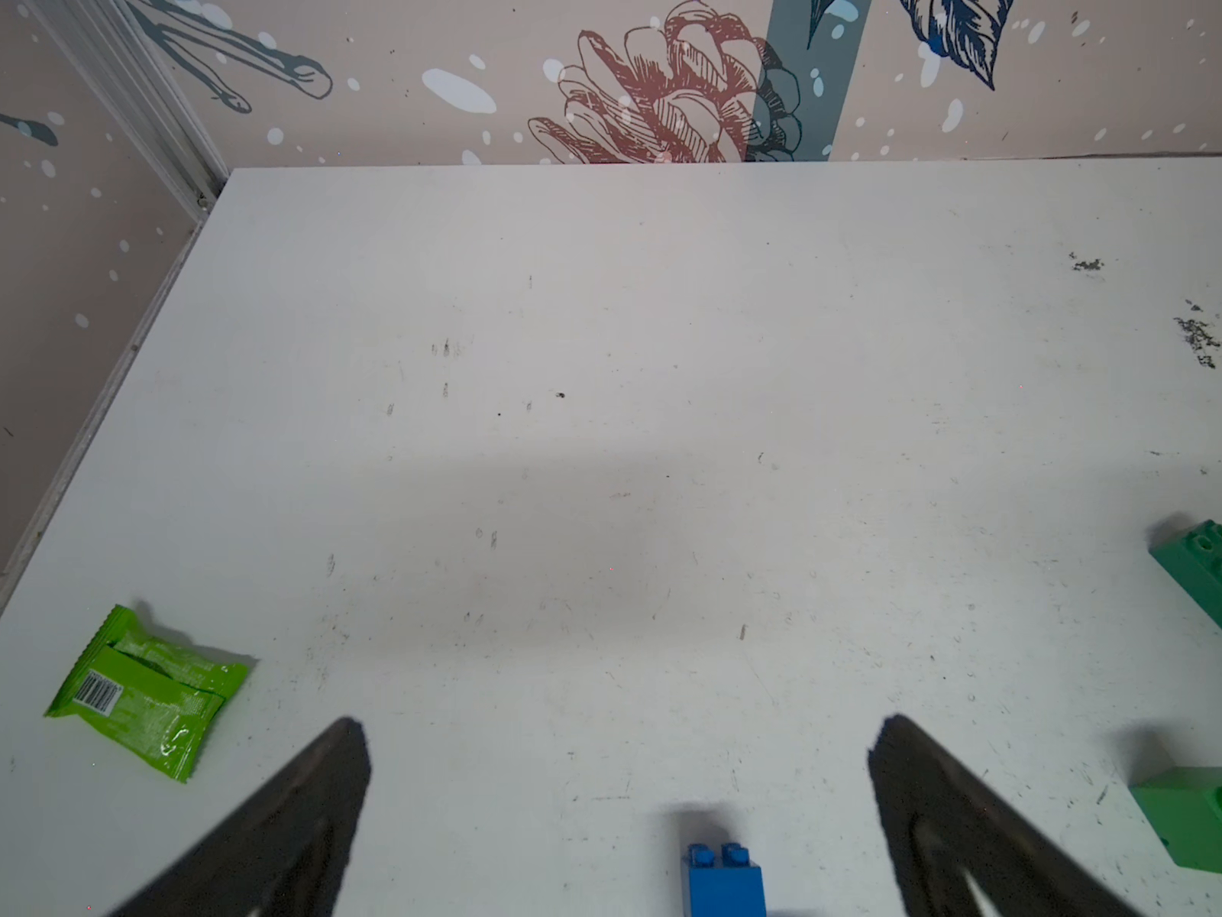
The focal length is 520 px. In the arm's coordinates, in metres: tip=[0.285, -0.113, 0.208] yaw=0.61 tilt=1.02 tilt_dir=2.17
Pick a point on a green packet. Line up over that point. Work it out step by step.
Green packet: at (143, 689)
Spot straight below the gripper: (604, 769)
Error right in the picture ≈ -0.238 m
Error up in the picture ≈ 0.032 m
Picture right, in the arm's axes = (cos(yaw), sin(yaw)) = (cos(0.61), sin(0.61)) = (0.820, 0.573)
Picture up, in the arm's axes = (-sin(yaw), cos(yaw)) = (-0.573, 0.820)
Move = error right × picture right + error up × picture up = -0.238 × (0.820, 0.573) + 0.032 × (-0.573, 0.820) = (-0.213, -0.110) m
Goal = tip + move = (0.285, -0.113) + (-0.213, -0.110) = (0.072, -0.223) m
Length of the move = √((-0.213)² + (-0.110)²) = 0.240 m
Lined up already (within 0.02 m)? 0.240 ≥ 0.02, so no
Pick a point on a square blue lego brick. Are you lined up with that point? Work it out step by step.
Square blue lego brick: at (728, 886)
Spot straight below the gripper: (604, 769)
Error right in the picture ≈ 0.053 m
Error up in the picture ≈ -0.041 m
Picture right, in the arm's axes = (cos(yaw), sin(yaw)) = (cos(0.61), sin(0.61)) = (0.820, 0.573)
Picture up, in the arm's axes = (-sin(yaw), cos(yaw)) = (-0.573, 0.820)
Move = error right × picture right + error up × picture up = 0.053 × (0.820, 0.573) + (-0.041) × (-0.573, 0.820) = (0.067, -0.003) m
Goal = tip + move = (0.285, -0.113) + (0.067, -0.003) = (0.352, -0.116) m
Length of the move = √(0.067² + (-0.003)²) = 0.067 m
Lined up (within 0.02 m)? 0.067 ≥ 0.02, so no
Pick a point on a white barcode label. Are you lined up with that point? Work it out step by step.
White barcode label: at (97, 692)
Spot straight below the gripper: (604, 769)
Error right in the picture ≈ -0.262 m
Error up in the picture ≈ 0.030 m
Picture right, in the arm's axes = (cos(yaw), sin(yaw)) = (cos(0.61), sin(0.61)) = (0.820, 0.573)
Picture up, in the arm's axes = (-sin(yaw), cos(yaw)) = (-0.573, 0.820)
Move = error right × picture right + error up × picture up = -0.262 × (0.820, 0.573) + 0.030 × (-0.573, 0.820) = (-0.232, -0.126) m
Goal = tip + move = (0.285, -0.113) + (-0.232, -0.126) = (0.053, -0.239) m
Length of the move = √((-0.232)² + (-0.126)²) = 0.264 m
Lined up (within 0.02 m)? 0.264 ≥ 0.02, so no
